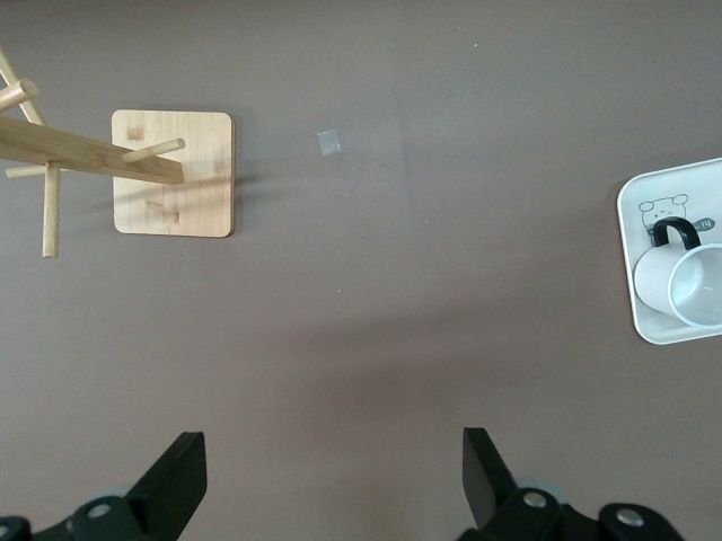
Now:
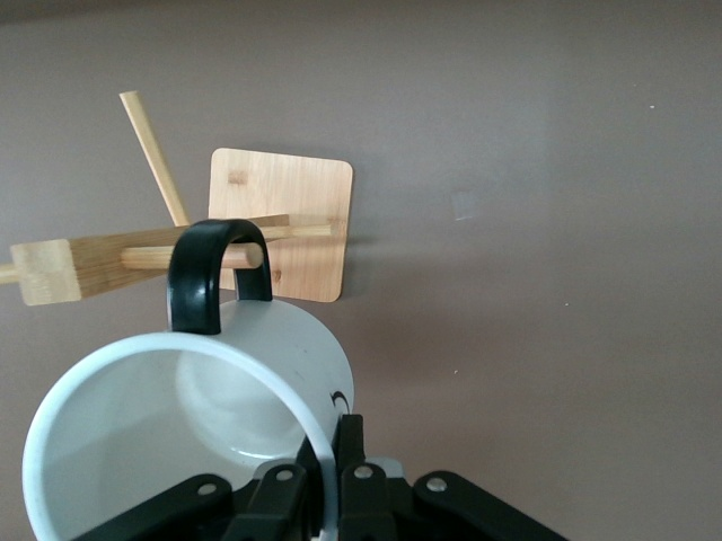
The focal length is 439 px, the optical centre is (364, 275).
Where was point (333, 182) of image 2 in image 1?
[215, 131]
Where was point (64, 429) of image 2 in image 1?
out of view
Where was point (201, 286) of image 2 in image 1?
moved
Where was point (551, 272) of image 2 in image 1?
[409, 193]
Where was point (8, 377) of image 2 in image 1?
out of view
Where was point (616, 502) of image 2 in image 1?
[492, 396]
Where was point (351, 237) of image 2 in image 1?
[237, 178]
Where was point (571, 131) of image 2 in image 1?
[411, 71]
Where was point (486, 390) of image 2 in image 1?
[367, 304]
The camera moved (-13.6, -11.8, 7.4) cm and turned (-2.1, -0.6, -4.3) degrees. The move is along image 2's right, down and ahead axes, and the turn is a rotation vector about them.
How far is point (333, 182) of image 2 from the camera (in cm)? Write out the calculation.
Same point in image 1: (215, 131)
Lens distortion: small
Without the rotation = (215, 131) rotated by (2.1, 0.6, 4.3) degrees = (230, 103)
Disparity in x = 230 - 333 = -103 px
Pixels from centre = 230 - 364 = -134 px
Depth = (focal length · move right - pixels from centre · move ahead) / disparity = (439 · (-13.6) - (-134) · 7.4) / (-103) = (-5970.4 - (-991.6)) / (-103) = -4978.8 / (-103) = 48.3 cm
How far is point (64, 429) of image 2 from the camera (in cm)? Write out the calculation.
Same point in image 1: out of view, so can't triangulate
Estimated depth ≈ 13.7 cm
